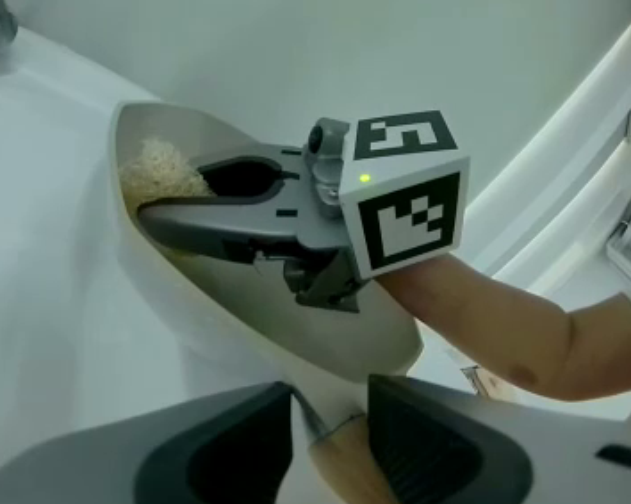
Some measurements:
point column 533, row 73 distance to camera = 63.5cm
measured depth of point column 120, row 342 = 15.2cm
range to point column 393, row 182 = 11.3cm
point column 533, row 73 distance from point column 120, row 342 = 118.0cm
